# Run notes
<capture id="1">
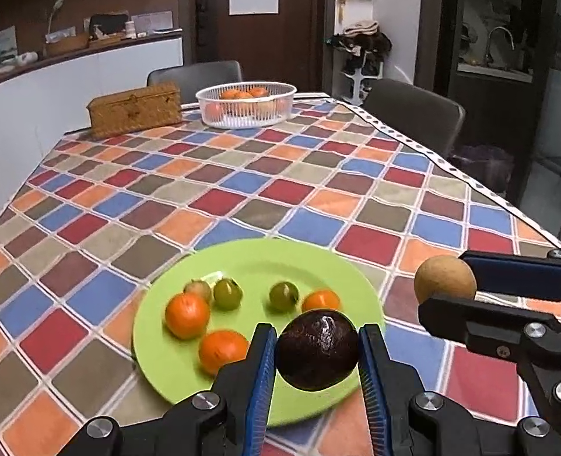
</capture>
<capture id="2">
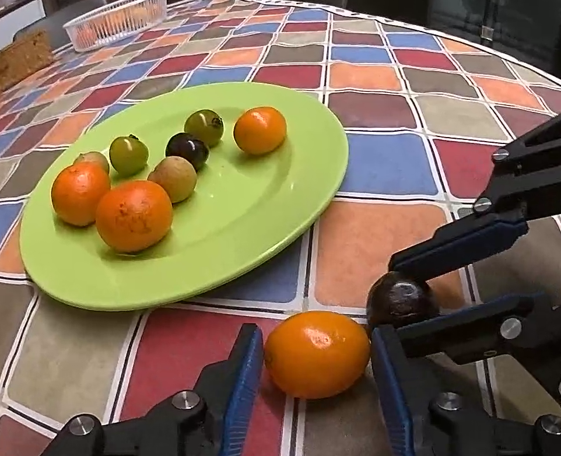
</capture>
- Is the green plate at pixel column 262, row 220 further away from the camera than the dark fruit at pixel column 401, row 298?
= Yes
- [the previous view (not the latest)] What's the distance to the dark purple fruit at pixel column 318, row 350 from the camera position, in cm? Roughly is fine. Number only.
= 11
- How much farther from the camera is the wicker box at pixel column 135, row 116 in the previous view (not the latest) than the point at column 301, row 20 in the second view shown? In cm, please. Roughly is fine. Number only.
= 33
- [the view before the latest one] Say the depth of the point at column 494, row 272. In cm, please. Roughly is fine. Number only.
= 13
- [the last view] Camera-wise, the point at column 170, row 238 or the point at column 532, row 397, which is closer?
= point at column 532, row 397
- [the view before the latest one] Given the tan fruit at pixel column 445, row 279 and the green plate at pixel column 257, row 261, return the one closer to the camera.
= tan fruit
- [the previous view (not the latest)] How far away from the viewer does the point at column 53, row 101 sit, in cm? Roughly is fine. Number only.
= 159
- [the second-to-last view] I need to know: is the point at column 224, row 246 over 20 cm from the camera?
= Yes
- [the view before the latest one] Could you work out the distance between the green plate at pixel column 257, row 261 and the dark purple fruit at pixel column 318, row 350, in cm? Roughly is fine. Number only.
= 27
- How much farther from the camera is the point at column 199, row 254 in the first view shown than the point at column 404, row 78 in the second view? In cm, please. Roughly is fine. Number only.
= 6
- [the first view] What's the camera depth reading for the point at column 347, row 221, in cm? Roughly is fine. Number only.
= 46
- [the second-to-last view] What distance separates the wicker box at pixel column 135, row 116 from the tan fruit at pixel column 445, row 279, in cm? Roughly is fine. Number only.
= 91
